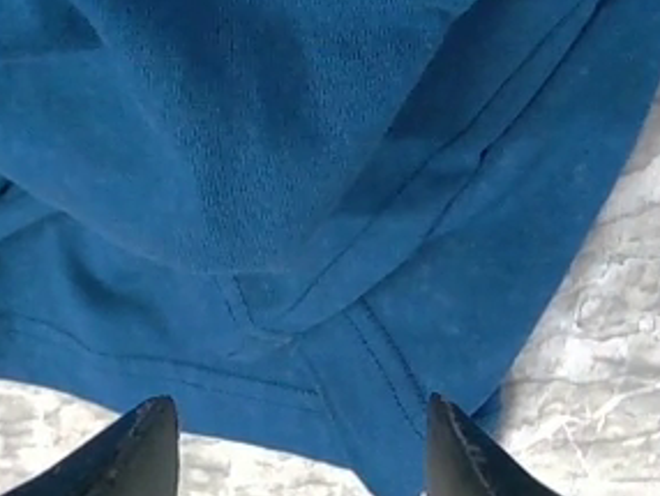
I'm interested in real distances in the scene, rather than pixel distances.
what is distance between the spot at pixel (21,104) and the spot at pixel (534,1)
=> ~4.1 inches
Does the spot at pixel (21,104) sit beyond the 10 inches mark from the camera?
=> No
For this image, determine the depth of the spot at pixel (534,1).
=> Its depth is about 7.1 inches.
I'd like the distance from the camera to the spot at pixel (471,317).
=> Maybe 8.8 inches.
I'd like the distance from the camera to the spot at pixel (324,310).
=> Roughly 9.0 inches from the viewpoint.
